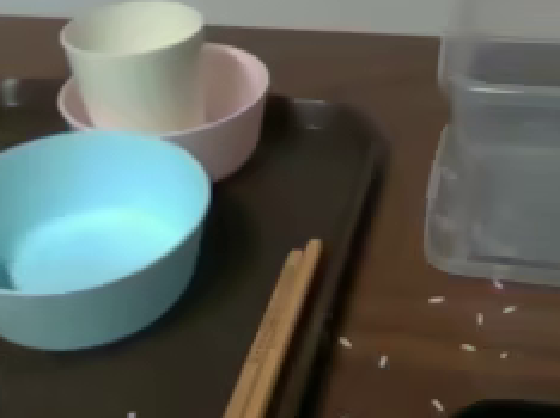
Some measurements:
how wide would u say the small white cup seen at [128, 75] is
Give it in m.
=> 0.065m
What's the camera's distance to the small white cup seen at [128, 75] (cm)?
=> 39.5cm
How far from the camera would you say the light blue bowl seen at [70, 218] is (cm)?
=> 38.8cm
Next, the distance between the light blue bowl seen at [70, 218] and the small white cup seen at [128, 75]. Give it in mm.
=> 77mm
